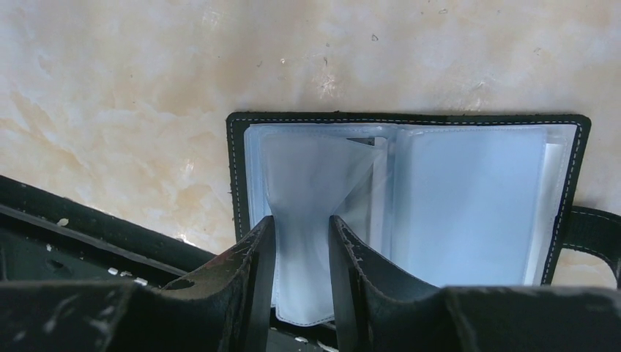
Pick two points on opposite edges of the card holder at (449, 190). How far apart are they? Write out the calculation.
Physical size: about 15.5 cm
Edge pixels: (235, 219), (560, 222)
Size in pixels = sqrt((560 - 235)^2 + (222 - 219)^2) = 325 px
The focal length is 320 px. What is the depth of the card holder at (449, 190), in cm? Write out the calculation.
Distance from the camera = focal length * physical size / size in pixels = 320 * 15.5 / 325 = 15.3 cm
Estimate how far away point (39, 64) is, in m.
0.163
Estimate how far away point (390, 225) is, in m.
0.154
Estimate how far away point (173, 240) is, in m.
0.186
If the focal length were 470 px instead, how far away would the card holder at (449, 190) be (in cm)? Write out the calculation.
Distance from the camera = focal length * physical size / size in pixels = 470 * 15.5 / 325 = 22.4 cm
